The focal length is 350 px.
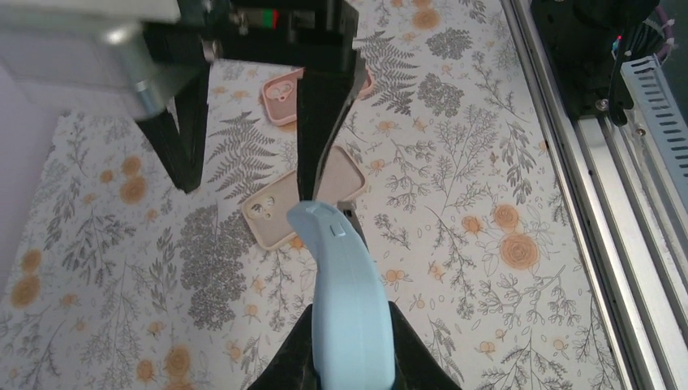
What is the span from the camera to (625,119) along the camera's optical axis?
40.1 centimetres

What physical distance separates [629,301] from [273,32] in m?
0.408

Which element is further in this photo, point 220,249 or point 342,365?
point 220,249

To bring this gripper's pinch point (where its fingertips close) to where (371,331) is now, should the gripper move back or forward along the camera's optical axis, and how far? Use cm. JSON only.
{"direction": "back", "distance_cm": 2.7}

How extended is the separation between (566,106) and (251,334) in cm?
46.0

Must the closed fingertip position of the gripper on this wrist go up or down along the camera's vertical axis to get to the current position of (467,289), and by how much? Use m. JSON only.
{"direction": "down", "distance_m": 0.067}

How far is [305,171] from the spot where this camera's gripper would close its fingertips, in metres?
0.091

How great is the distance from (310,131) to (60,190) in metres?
0.526

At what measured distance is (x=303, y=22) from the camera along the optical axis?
136mm

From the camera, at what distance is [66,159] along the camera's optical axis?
1.712 feet

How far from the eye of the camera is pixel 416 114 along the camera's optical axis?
1.514ft

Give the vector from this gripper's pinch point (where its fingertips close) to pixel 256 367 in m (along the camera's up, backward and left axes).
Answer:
(-0.151, -0.279, 0.097)

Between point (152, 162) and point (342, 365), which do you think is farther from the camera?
point (152, 162)

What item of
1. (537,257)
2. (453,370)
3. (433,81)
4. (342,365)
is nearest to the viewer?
(342,365)

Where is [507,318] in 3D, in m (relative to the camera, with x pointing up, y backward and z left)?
(-0.127, -0.357, -0.166)

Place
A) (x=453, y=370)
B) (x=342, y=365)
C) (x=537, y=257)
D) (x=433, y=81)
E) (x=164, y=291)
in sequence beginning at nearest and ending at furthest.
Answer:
(x=342, y=365) → (x=453, y=370) → (x=537, y=257) → (x=164, y=291) → (x=433, y=81)

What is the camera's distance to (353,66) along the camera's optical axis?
14.2cm

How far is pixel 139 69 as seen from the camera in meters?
0.086

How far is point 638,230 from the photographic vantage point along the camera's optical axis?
0.368 metres

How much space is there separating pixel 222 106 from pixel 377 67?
233mm

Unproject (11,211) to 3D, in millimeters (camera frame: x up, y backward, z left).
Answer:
(-25, -485, 466)

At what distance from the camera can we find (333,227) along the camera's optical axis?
0.313 feet

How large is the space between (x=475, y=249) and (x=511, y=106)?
7.64 inches

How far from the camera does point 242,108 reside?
0.508m

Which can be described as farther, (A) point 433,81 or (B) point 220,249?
(A) point 433,81

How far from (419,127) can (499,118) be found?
101 millimetres

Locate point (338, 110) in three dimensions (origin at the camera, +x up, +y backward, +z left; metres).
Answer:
(0.035, -0.150, 0.003)
